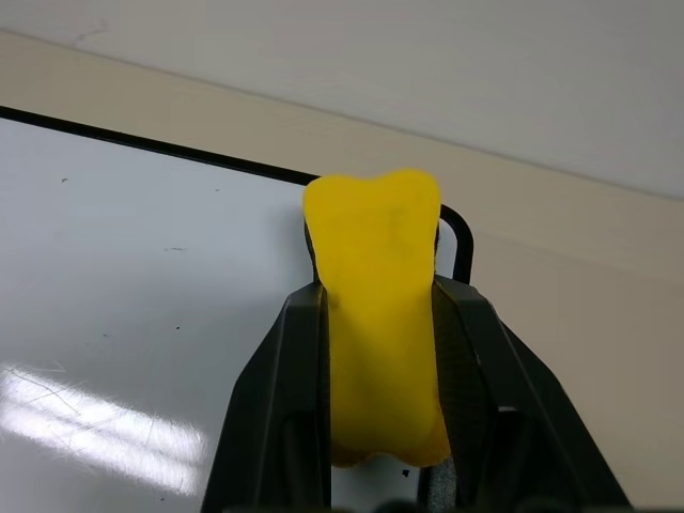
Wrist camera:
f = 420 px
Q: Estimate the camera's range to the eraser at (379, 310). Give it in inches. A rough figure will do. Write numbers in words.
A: Four inches
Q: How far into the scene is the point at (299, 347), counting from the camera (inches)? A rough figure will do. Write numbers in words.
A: Three inches
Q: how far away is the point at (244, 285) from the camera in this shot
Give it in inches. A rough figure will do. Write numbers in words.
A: Five inches
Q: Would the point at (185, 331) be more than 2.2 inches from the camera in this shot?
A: Yes
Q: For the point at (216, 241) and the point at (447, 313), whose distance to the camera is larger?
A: The point at (216, 241)
